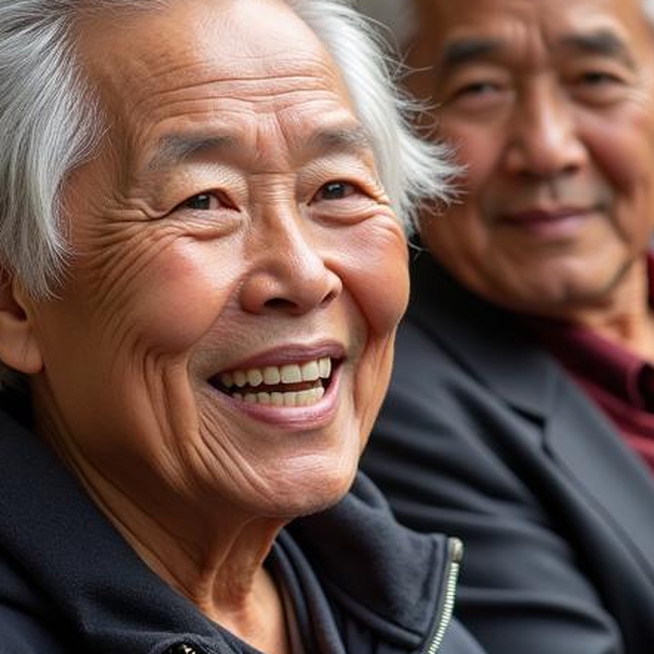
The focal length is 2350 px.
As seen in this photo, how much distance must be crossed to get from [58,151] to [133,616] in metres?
0.37

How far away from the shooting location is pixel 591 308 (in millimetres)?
2663

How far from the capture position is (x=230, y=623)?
1.99 metres

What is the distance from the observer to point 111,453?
189 cm

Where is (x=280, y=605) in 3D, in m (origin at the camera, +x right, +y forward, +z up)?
(-0.04, 2.06, -0.24)

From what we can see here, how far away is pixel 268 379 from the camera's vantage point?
189 centimetres

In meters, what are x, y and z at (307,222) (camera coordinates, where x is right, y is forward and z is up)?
(-0.02, 1.91, 0.08)

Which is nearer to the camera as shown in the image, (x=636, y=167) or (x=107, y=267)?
(x=107, y=267)

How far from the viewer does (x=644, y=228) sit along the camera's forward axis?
270cm

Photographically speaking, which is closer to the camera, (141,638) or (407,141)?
(141,638)

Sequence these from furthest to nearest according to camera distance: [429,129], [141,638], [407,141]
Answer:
1. [429,129]
2. [407,141]
3. [141,638]

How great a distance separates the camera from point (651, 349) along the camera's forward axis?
2807 mm

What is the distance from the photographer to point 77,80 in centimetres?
187

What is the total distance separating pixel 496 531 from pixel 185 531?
0.57 meters

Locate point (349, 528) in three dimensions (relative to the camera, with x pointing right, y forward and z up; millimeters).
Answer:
(19, 2034, -174)

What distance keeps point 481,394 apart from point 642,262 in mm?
413

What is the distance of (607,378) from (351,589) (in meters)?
0.72

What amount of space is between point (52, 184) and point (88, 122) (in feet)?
0.19

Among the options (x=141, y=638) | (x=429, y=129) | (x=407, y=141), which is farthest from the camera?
(x=429, y=129)

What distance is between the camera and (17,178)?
6.11 feet

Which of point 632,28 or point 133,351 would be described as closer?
point 133,351

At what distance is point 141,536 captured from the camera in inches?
76.2

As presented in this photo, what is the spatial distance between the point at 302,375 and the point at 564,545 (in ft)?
2.18
